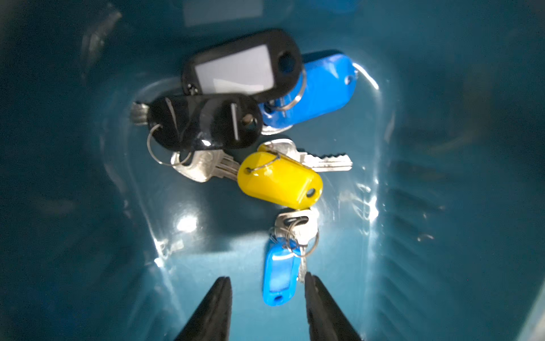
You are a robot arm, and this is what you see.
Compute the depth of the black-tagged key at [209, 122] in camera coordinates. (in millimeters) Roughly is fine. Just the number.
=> 79
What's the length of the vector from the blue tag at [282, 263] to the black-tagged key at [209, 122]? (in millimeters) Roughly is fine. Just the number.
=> 85
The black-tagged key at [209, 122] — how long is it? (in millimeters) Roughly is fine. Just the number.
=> 47
